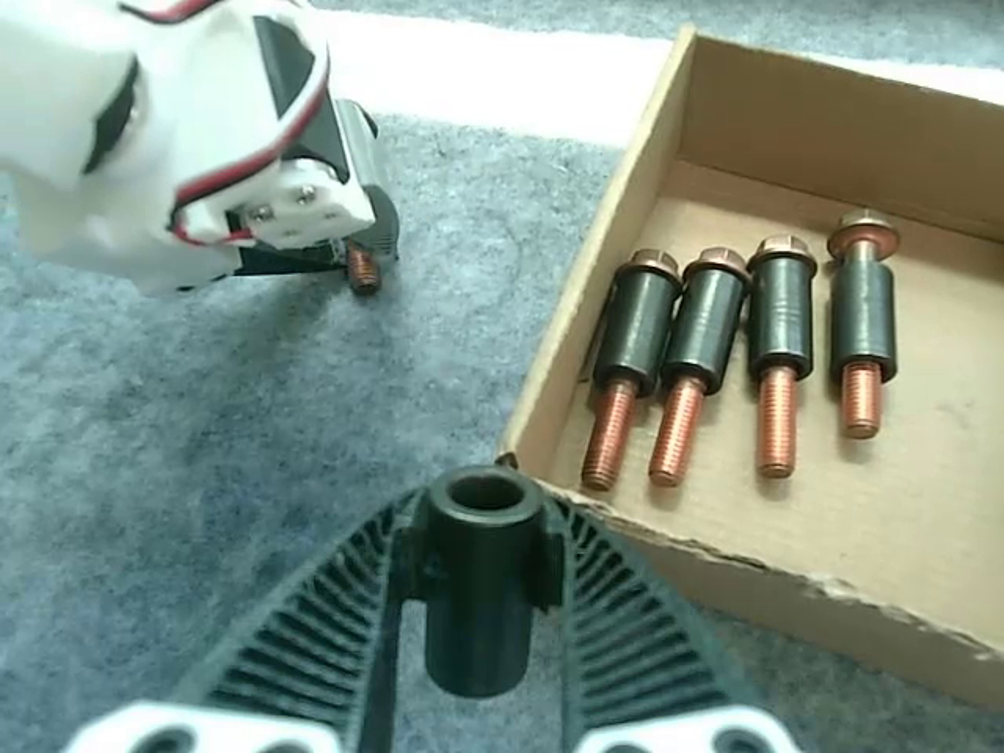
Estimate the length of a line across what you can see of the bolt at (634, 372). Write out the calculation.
True span ≈ 1.7 cm
Opposite edges: (597, 362), (656, 378)
Span in the image = √((656 - 597)² + (378 - 362)²) = 61 px
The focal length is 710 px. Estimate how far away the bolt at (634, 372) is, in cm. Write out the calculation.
Depth = focal length · true span / span in the image = 710 · 1.7 / 61 = 19.8 cm
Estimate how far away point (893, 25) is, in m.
0.294
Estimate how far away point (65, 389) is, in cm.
20.9
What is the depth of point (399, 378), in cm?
21.2
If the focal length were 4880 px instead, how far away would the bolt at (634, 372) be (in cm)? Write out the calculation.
Depth = focal length · true span / span in the image = 4880 · 1.7 / 61 = 136.0 cm
